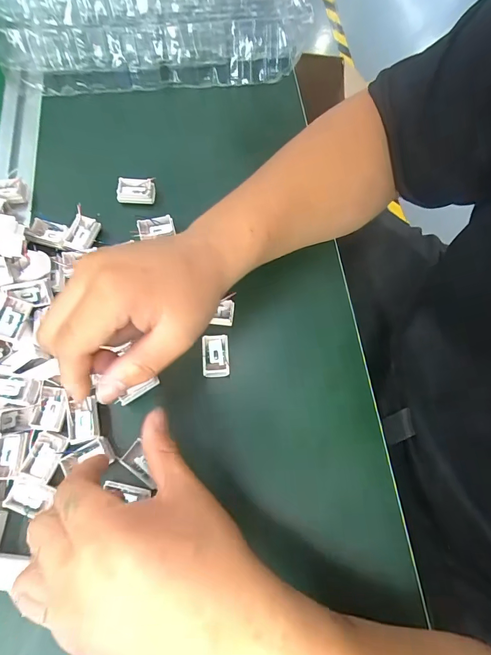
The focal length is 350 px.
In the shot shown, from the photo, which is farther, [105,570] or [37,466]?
[37,466]

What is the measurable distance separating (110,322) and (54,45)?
1.165 feet

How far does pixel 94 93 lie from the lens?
1.321 ft

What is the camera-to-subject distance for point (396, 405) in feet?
1.192

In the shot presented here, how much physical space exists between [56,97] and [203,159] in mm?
181

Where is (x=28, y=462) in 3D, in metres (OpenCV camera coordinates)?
(-0.160, 0.100, 0.261)

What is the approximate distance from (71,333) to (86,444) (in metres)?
0.118

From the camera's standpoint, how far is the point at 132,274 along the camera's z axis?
0.647 feet

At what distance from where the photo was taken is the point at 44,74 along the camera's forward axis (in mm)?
379

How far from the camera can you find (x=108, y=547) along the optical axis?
0.162 m

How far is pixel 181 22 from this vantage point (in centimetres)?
38.4

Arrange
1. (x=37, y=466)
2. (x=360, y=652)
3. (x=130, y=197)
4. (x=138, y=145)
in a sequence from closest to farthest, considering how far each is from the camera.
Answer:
(x=360, y=652), (x=37, y=466), (x=130, y=197), (x=138, y=145)

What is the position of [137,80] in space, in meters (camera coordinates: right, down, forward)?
(-0.125, -0.284, 0.406)

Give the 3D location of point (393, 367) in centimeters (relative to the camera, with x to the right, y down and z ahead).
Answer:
(15.8, 4.3, 37.5)

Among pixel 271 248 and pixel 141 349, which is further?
pixel 271 248

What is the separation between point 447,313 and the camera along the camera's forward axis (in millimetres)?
311

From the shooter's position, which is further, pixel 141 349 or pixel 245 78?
pixel 245 78

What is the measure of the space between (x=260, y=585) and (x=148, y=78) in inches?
19.15

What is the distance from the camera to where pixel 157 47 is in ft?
1.246

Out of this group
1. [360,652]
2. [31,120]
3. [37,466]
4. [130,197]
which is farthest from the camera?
[31,120]

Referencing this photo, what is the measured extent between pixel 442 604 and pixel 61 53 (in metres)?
0.653

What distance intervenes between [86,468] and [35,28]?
43.1cm

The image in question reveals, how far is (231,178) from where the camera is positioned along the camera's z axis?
20.40 inches
